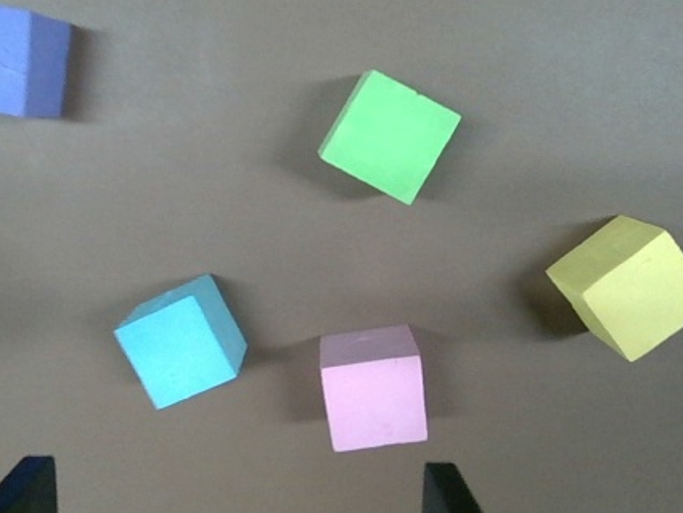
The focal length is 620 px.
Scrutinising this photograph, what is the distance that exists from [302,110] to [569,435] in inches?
12.23

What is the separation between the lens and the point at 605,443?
48.6 cm

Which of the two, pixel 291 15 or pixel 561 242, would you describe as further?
pixel 561 242

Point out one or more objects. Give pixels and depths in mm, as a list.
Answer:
- pink block [372,388]: 401 mm
- light blue block [180,340]: 389 mm

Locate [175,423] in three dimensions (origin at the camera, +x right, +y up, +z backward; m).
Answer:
(-0.126, -0.127, -0.464)

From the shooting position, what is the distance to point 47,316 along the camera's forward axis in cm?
44.1

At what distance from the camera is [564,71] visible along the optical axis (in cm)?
42.4

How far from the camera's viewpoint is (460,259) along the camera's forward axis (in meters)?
0.449

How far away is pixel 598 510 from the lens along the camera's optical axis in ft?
1.636

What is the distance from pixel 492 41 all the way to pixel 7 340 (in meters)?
0.404

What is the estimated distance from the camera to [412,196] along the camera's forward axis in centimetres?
37.6

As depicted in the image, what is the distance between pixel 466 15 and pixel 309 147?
5.20 inches

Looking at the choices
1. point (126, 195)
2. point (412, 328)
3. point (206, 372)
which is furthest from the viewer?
point (412, 328)

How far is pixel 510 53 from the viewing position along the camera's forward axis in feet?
1.375

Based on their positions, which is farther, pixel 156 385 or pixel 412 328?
pixel 412 328

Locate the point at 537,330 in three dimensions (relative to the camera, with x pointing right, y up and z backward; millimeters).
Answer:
(140, -53, -464)

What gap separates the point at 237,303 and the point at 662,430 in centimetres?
33.1

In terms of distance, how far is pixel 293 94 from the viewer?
416mm
